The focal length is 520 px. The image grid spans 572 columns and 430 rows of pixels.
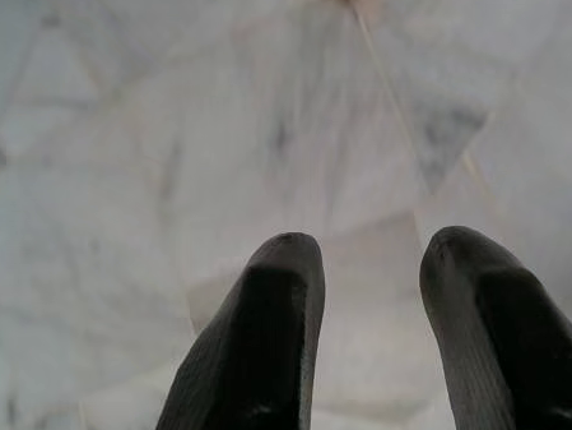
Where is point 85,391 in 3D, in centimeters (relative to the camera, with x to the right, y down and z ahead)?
(-31.8, 28.2, 86.1)

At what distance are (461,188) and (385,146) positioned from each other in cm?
11.6

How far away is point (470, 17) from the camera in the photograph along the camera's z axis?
66.1 centimetres

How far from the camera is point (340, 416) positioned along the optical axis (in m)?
0.696

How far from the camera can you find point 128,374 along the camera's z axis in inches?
33.13

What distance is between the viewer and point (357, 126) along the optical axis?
70.6 centimetres

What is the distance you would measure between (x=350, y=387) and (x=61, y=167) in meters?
0.575

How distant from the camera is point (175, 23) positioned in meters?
0.833

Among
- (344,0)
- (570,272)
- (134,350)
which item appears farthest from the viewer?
(134,350)

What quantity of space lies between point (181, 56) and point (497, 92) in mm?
479

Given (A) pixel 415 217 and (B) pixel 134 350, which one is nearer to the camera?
(A) pixel 415 217

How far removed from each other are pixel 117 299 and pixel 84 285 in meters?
0.062

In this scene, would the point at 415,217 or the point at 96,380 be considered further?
the point at 96,380

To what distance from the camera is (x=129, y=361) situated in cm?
84.1

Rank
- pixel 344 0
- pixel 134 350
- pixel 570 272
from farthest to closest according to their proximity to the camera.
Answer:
pixel 134 350 → pixel 344 0 → pixel 570 272

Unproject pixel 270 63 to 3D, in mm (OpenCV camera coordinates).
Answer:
(-22, -223, 769)

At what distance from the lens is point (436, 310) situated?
0.091 meters

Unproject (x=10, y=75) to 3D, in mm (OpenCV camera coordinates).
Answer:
(-457, -232, 908)

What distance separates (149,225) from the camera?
2.730 ft

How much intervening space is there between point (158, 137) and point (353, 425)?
1.693 feet

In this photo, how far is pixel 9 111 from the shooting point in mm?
907

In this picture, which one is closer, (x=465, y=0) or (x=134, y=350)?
(x=465, y=0)

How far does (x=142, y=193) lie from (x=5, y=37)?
0.367 meters
